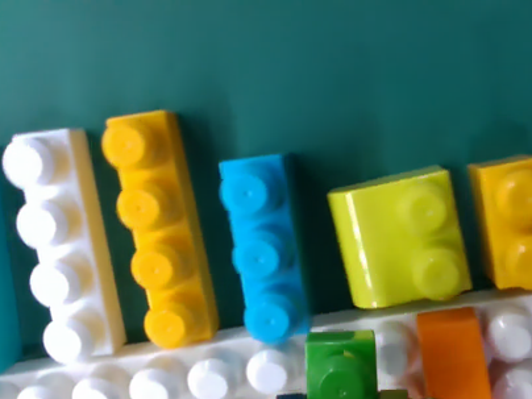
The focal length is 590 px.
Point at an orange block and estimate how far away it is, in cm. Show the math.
Position in the image: (456, 375)
Endpoints: (423, 374), (487, 364)
Apparent size = √((487 − 423)² + (374 − 364)²) = 65 px
Physical size ≈ 3.3 cm
Depth = focal length × physical size ÷ apparent size = 590 × 3.3 ÷ 65 = 30.0 cm
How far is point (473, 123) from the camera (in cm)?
32.7
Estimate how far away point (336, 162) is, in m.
0.334
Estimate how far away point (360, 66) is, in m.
0.323
